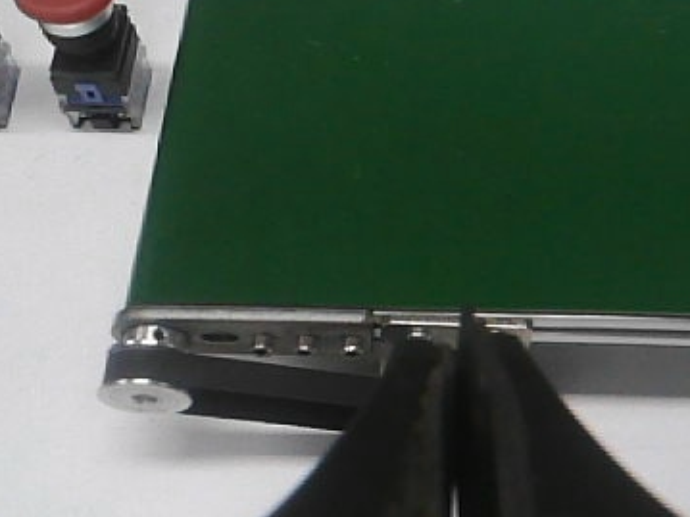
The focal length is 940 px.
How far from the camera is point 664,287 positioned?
30.2 centimetres

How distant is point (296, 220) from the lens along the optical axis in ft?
1.055

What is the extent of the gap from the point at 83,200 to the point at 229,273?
12.5cm

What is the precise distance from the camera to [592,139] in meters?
0.331

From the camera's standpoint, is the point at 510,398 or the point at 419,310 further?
the point at 419,310

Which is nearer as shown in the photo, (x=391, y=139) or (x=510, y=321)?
(x=510, y=321)

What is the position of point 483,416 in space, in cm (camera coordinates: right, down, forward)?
(1.3, 1.5, 9.2)

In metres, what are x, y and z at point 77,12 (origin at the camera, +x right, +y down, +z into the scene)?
(-0.099, -0.092, 0.363)

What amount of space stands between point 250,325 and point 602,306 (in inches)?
4.41

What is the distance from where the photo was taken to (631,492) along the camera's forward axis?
7.6cm

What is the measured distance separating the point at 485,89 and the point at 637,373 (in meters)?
0.126

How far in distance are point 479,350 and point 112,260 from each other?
31.0 centimetres

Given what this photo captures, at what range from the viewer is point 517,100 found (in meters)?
0.341

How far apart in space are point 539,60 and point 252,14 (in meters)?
0.112

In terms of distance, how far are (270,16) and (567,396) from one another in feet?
0.610

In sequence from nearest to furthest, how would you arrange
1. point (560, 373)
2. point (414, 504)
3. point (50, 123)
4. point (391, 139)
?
1. point (414, 504)
2. point (391, 139)
3. point (560, 373)
4. point (50, 123)

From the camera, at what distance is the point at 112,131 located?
42.8 centimetres

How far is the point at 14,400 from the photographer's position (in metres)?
0.371

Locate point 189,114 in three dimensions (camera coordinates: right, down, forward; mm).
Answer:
(-55, -52, 345)

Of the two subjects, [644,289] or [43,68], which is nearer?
[644,289]

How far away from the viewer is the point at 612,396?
36.0 centimetres

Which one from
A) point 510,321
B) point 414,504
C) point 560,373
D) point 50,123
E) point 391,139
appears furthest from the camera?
point 50,123

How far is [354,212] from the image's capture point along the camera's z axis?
322 mm
